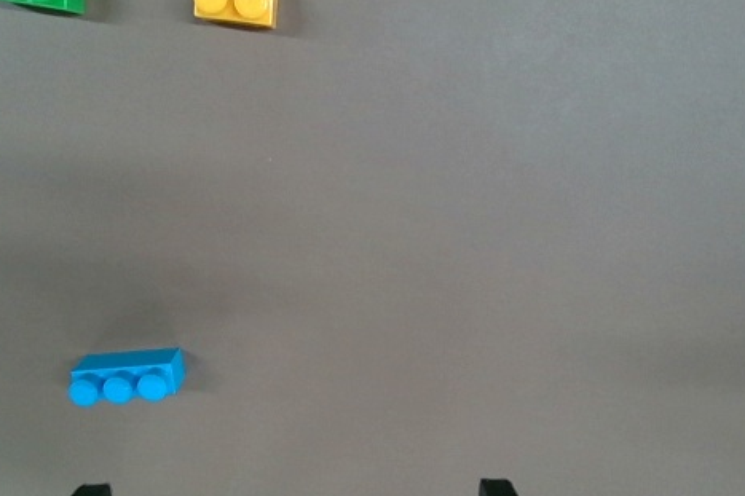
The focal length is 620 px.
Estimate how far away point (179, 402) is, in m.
0.63
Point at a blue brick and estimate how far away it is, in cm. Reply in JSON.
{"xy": [150, 375], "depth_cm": 56.9}
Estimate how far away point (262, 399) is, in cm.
63.0
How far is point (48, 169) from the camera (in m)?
0.56
